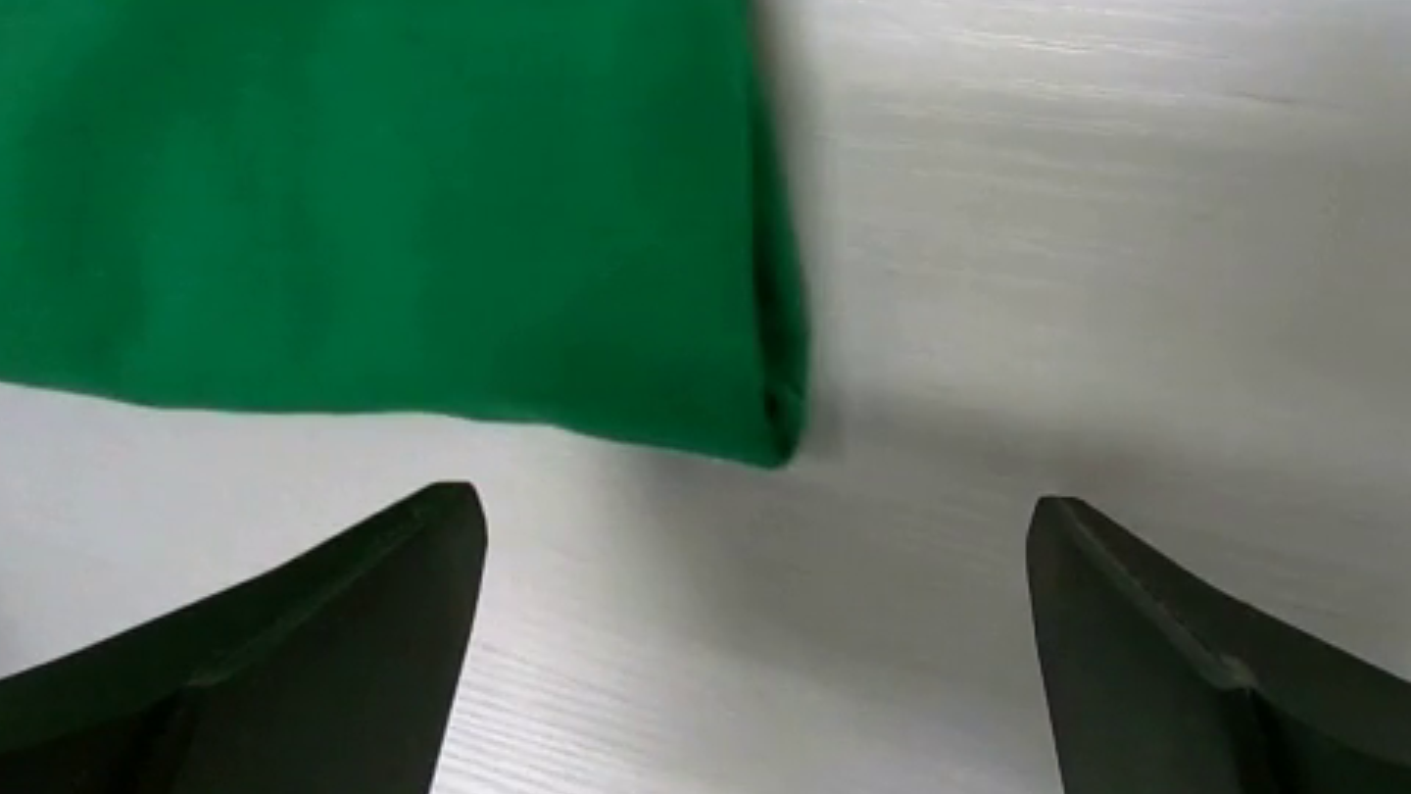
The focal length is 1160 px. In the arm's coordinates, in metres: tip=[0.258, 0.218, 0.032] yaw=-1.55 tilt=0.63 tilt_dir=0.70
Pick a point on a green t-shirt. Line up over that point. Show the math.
Green t-shirt: at (301, 30)
Going straight down, the gripper lands at: (812, 467)
Gap right in the image ≈ -0.080 m
Gap up in the image ≈ 0.057 m
Image right, in the arm's axes = (cos(yaw), sin(yaw)) = (cos(-1.55), sin(-1.55)) = (0.021, -1.000)
Image up, in the arm's axes = (-sin(yaw), cos(yaw)) = (1.000, 0.021)
Move = gap right * image right + gap up * image up = -0.080 * (0.021, -1.000) + 0.057 * (1.000, 0.021) = (0.055, 0.081) m
Target = tip + move = (0.258, 0.218) + (0.055, 0.081) = (0.313, 0.299) m
Length of the move = sqrt(0.055^2 + 0.081^2) = 0.098 m
Lined up already (within 0.02 m)? 0.098 >= 0.02, so no
